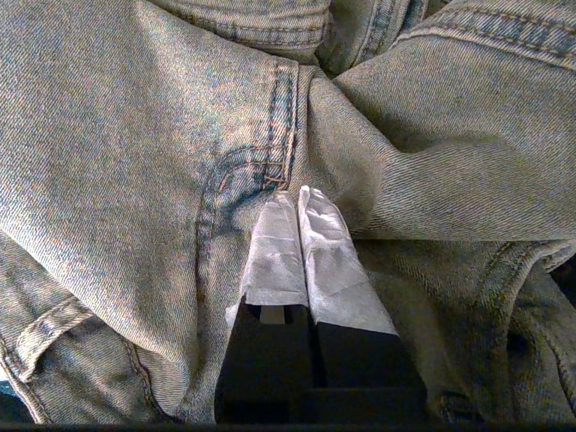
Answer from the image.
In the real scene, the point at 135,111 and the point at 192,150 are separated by 0.029 m, point to point.
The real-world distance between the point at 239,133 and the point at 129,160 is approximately 0.047 m.
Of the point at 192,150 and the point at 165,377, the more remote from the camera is the point at 192,150.
